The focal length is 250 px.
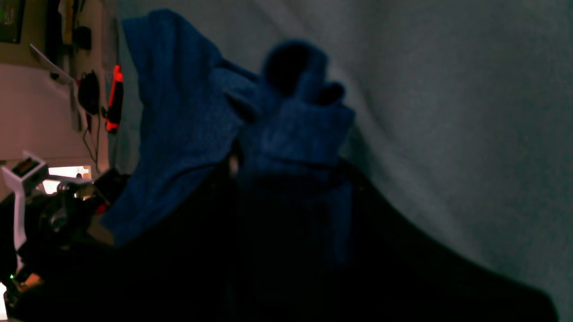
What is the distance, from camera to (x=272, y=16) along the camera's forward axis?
15.7 cm

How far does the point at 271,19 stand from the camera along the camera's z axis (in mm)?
157

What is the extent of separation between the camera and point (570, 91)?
2.89 inches

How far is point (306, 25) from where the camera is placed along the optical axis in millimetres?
139

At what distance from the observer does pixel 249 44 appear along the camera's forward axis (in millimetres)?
174

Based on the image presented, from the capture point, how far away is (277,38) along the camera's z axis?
0.507 feet
